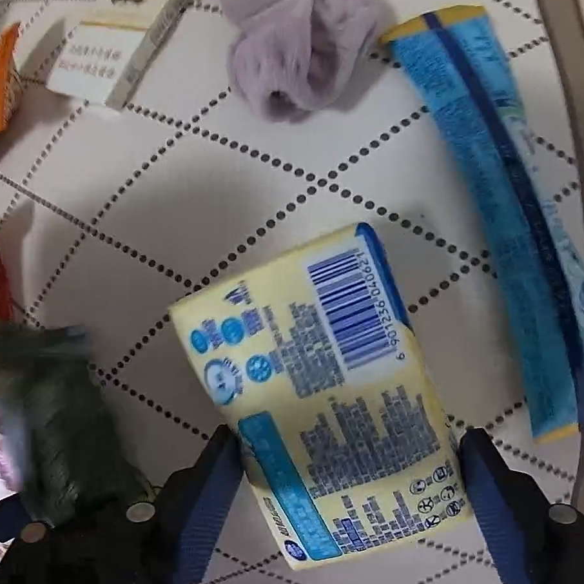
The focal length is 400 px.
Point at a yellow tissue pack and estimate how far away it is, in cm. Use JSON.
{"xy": [328, 390], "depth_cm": 10.1}
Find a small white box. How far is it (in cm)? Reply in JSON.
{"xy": [102, 61], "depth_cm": 12.3}
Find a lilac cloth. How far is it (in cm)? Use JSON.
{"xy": [289, 42], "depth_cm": 9.8}
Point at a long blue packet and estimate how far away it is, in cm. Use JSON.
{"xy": [521, 229], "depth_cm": 11.2}
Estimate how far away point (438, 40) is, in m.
0.111
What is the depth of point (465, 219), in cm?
13.5
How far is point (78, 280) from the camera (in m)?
0.149
